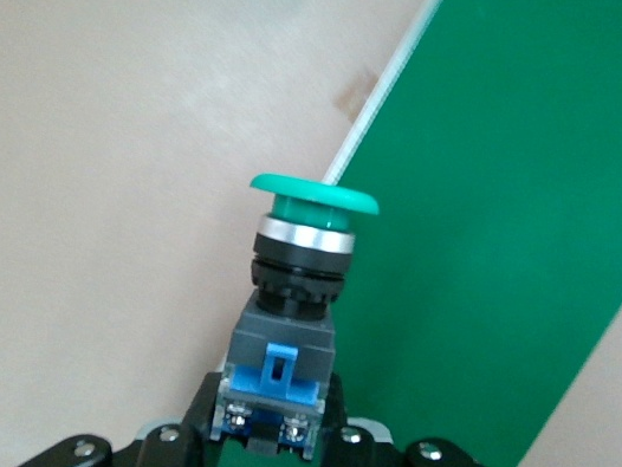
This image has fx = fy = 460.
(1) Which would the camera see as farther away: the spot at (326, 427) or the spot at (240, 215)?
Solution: The spot at (240, 215)
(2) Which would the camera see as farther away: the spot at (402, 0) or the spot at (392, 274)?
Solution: The spot at (402, 0)
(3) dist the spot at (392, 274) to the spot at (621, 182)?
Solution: 11.3 cm
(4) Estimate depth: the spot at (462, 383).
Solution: 21.3 cm
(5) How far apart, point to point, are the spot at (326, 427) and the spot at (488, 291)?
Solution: 11.8 cm
